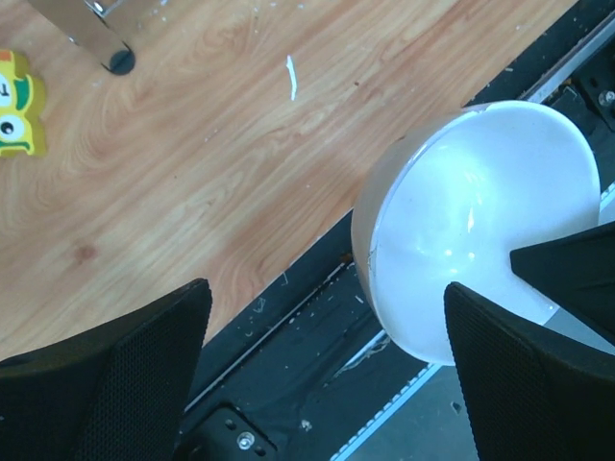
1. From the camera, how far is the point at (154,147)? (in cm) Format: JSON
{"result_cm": 31.9}
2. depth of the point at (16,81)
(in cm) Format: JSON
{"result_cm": 28.5}
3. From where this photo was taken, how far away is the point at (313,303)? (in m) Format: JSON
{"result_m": 0.348}
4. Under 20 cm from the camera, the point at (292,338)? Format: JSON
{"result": false}
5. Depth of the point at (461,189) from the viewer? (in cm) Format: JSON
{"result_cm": 20.8}
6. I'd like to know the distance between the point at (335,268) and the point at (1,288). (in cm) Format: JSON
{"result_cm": 25.4}
